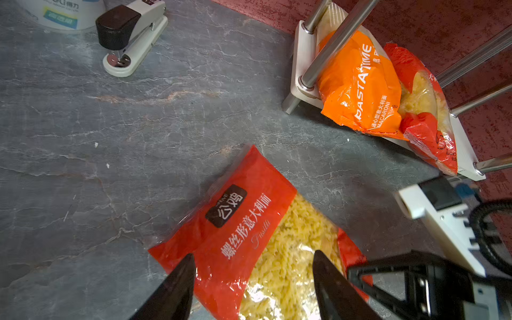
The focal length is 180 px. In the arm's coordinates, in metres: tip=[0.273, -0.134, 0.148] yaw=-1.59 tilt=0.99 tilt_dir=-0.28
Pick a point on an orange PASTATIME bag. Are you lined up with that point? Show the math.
Orange PASTATIME bag: at (360, 90)
Where the gripper would land if lowered straight down: (217, 260)
Gap right in the image ~ 0.191 m
Gap up in the image ~ 0.217 m
Image right, in the arm's axes = (cos(yaw), sin(yaw)) = (cos(-1.59), sin(-1.59)) = (-0.019, -1.000)
Image up, in the arm's axes = (-sin(yaw), cos(yaw)) = (1.000, -0.019)
Move = gap right * image right + gap up * image up = 0.191 * (-0.019, -1.000) + 0.217 * (1.000, -0.019) = (0.213, -0.195) m
New position = tip + move = (0.273, -0.134) + (0.213, -0.195) = (0.486, -0.329) m
Length of the move = sqrt(0.213**2 + (-0.195)**2) = 0.289 m
Lined up (within 0.02 m)? 0.289 >= 0.02, so no
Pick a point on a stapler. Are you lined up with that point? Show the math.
Stapler: at (130, 26)
Where the gripper would land if lowered straight down: (217, 260)
Gap right in the image ~ -0.138 m
Gap up in the image ~ 0.256 m
Image right, in the arm's axes = (cos(yaw), sin(yaw)) = (cos(-1.59), sin(-1.59)) = (-0.019, -1.000)
Image up, in the arm's axes = (-sin(yaw), cos(yaw)) = (1.000, -0.019)
Move = gap right * image right + gap up * image up = -0.138 * (-0.019, -1.000) + 0.256 * (1.000, -0.019) = (0.259, 0.133) m
New position = tip + move = (0.273, -0.134) + (0.259, 0.133) = (0.532, -0.001) m
Length of the move = sqrt(0.259**2 + 0.133**2) = 0.291 m
Lined up (within 0.02 m)? 0.291 >= 0.02, so no
